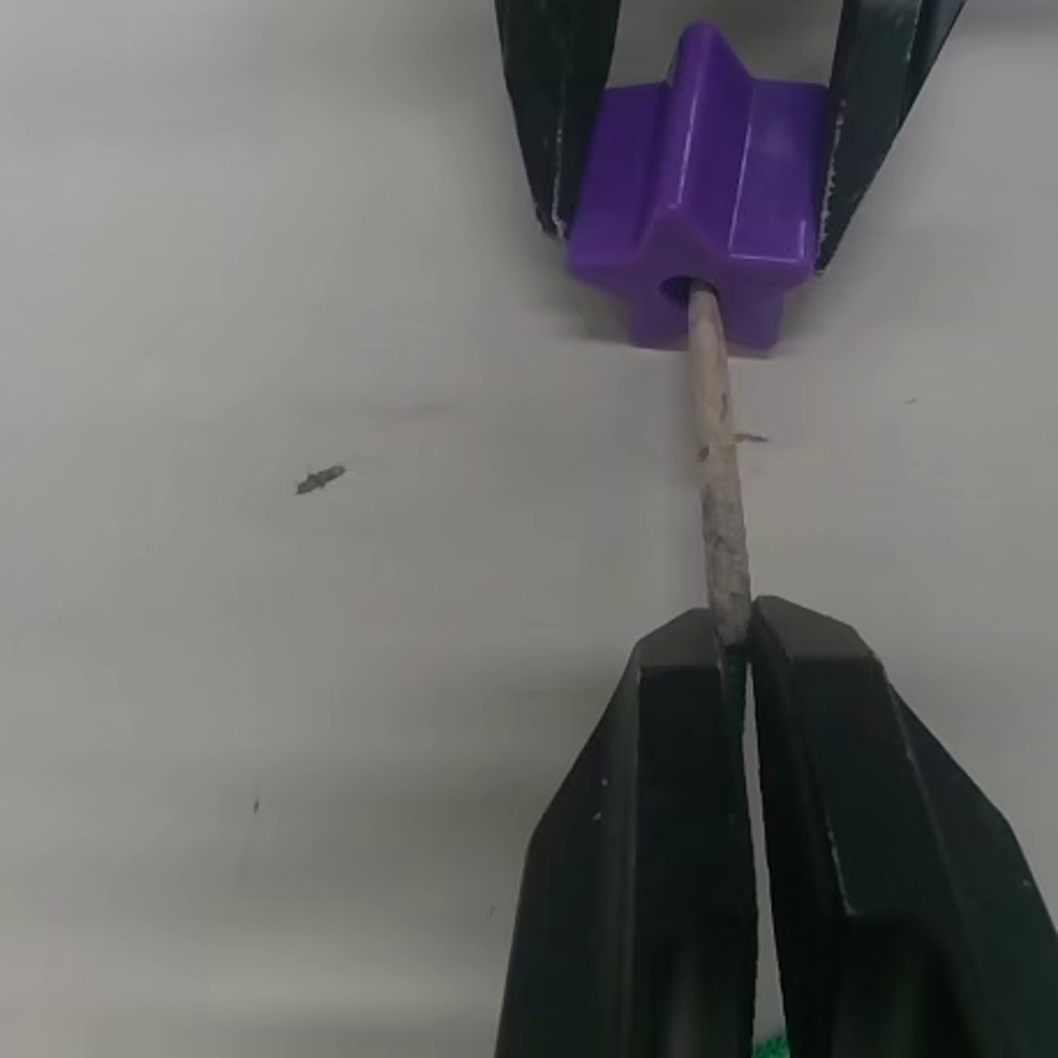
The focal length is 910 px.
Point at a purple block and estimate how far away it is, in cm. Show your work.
Pixel: (703, 160)
Edge pixels: (672, 344), (734, 57)
Apparent span = √((734 − 672)² + (344 − 57)²) = 294 px
True span ≈ 3.9 cm
Depth = focal length × true span ÷ apparent span = 910 × 3.9 ÷ 294 = 12.1 cm
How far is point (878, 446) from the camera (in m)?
0.128
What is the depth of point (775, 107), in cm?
12.2
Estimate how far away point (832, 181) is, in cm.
11.6
